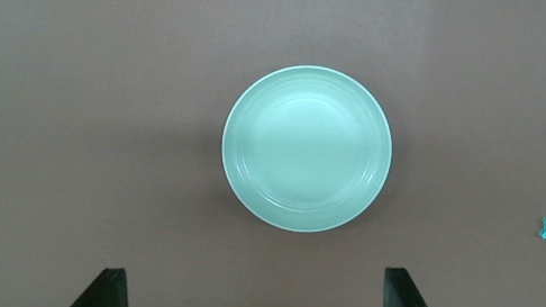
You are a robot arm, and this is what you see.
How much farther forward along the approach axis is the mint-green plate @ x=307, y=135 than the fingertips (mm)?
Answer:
366 mm
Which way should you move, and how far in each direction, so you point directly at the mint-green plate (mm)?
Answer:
37 mm to the right and 3 mm up
